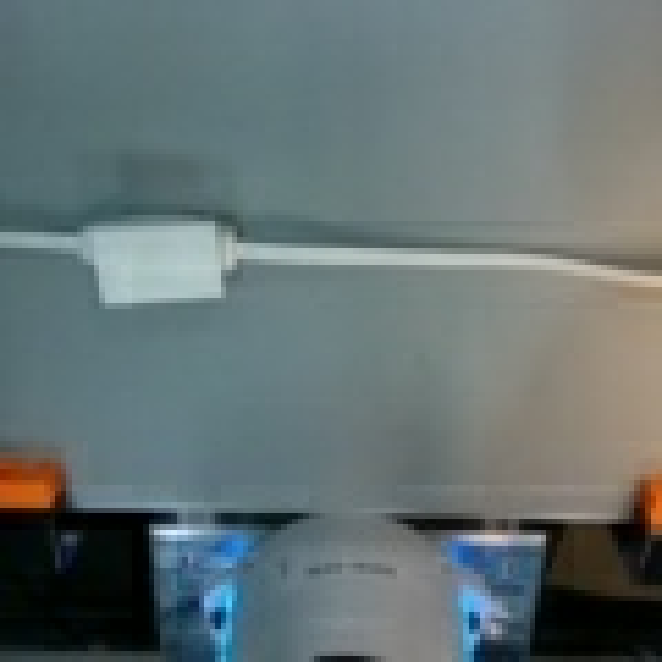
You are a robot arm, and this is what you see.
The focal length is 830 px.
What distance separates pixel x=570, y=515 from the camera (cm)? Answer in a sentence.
Looking through the camera, pixel x=570, y=515 is about 38.6 centimetres away.
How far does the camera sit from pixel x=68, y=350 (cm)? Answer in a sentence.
Pixel x=68, y=350 appears at a camera distance of 35.1 centimetres.
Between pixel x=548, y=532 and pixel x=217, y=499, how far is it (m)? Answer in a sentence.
Between pixel x=217, y=499 and pixel x=548, y=532, the distance is 0.242 metres.
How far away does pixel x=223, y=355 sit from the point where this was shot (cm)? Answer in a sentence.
From the viewpoint of this photo, pixel x=223, y=355 is 35.0 centimetres away.
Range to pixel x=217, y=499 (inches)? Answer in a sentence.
From the viewpoint of this photo, pixel x=217, y=499 is 15.1 inches away.
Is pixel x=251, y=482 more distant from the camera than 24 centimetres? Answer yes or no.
Yes
